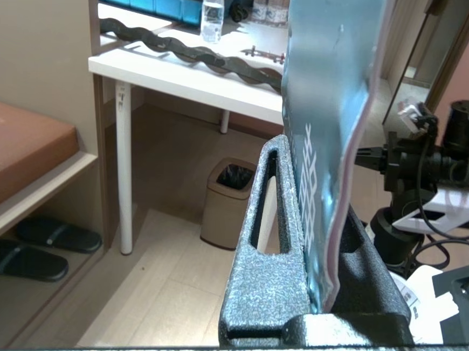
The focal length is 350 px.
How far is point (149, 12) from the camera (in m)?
1.225
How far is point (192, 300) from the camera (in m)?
1.175
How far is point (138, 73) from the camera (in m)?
0.838
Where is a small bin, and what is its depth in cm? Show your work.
Pixel: (230, 179)
Edge pixels: (214, 245), (235, 159)
Span in pixels = √((235 - 214)² + (245 - 159)²) = 89 px
Physical span ≈ 34.7 cm
Depth = focal length × physical span / span in pixels = 350 × 34.7 / 89 = 136.5 cm
